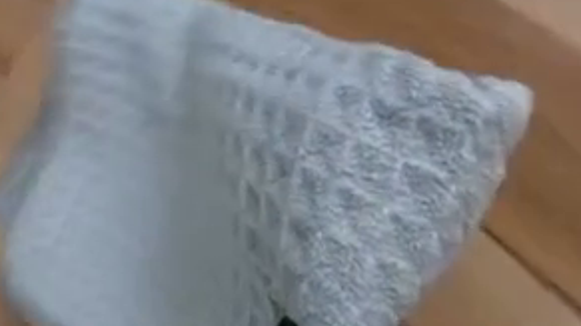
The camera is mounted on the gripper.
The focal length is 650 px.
Input: Find how much deeper the point at <446, 13> is than the point at <214, 109> in this image.
A. 0.023 m
B. 0.011 m
Output: A. 0.023 m
Input: closest to cam between the point at <292, 189> and the point at <224, 57>?
A. the point at <224, 57>
B. the point at <292, 189>
Output: B. the point at <292, 189>
Input: Range to the point at <176, 277>?
A. 0.033 m
B. 0.072 m
C. 0.154 m
D. 0.015 m
Output: C. 0.154 m
